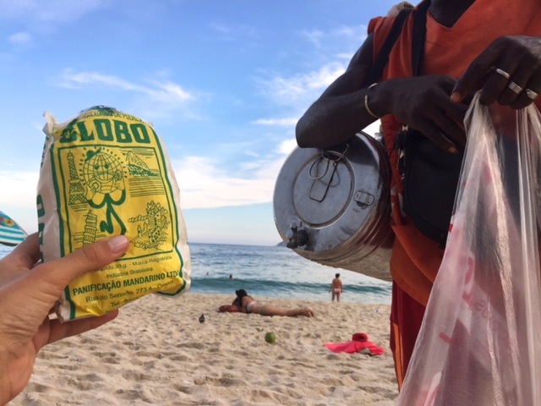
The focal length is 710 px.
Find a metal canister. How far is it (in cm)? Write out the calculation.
Pixel: (337, 205)
Edge pixels: (320, 149), (357, 271)
Size in the image = sqrt((357 - 320)^2 + (271 - 149)^2) = 127 px
Actual size: about 30.7 cm
Depth = focal length * actual size / size in the image = 710 * 30.7 / 127 = 171.6 cm
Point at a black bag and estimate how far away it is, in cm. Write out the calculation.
Pixel: (428, 183)
Edge pixels: (420, 133), (442, 247)
Size in the image = sqrt((442 - 420)^2 + (247 - 133)^2) = 116 px
Actual size: about 24.5 cm
Depth = focal length * actual size / size in the image = 710 * 24.5 / 116 = 150.0 cm
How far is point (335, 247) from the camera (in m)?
1.67
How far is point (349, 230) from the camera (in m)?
1.64
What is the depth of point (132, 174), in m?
1.27
